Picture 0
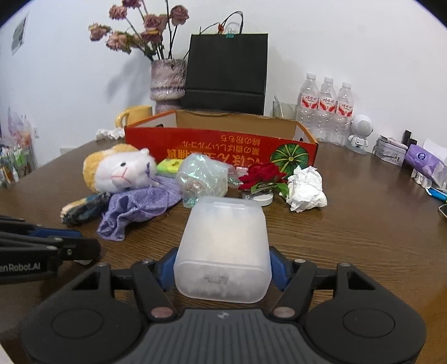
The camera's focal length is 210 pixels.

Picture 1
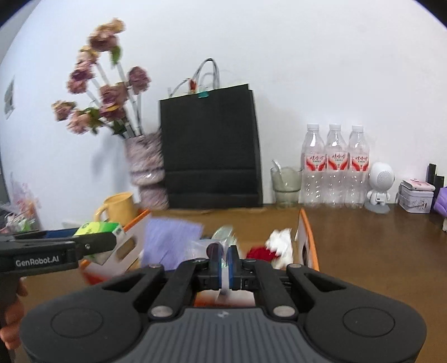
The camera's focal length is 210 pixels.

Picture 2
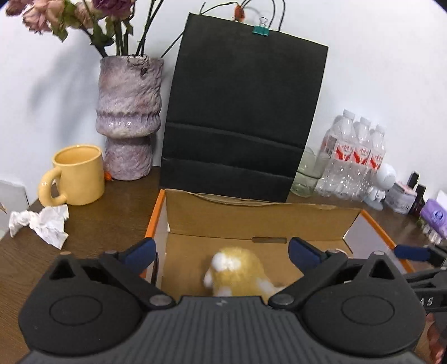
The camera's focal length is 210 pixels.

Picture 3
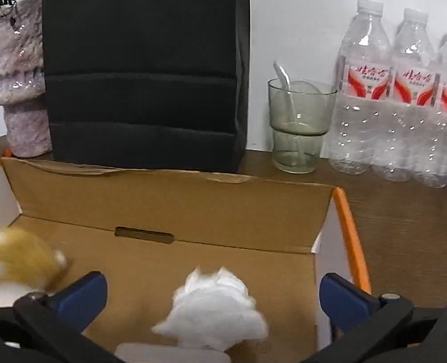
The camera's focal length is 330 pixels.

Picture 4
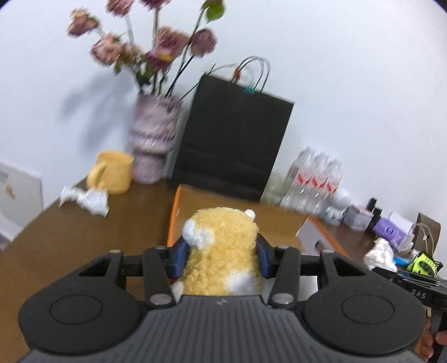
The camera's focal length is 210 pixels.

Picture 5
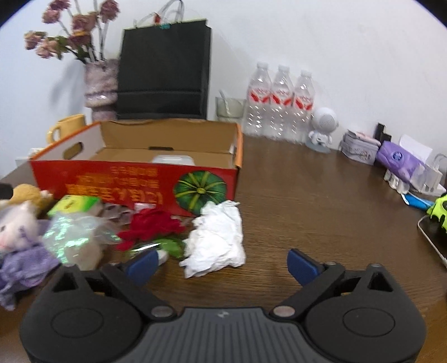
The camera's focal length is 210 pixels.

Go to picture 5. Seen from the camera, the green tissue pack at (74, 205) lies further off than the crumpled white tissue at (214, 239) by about 32 mm.
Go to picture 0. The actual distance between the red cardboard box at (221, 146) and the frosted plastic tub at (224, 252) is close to 224 mm.
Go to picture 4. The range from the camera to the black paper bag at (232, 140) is 530 mm.
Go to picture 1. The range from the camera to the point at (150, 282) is 74 mm.
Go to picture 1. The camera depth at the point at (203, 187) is 536 mm.
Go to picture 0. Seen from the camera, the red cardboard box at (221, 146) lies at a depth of 311 mm.
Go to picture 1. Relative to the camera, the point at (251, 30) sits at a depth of 442 mm.
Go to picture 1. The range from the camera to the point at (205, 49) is 498 mm.
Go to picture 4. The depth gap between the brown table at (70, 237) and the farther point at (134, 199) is 186 mm.
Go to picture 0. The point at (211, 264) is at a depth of 111 mm.
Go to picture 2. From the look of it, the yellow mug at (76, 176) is 268 mm from the camera.
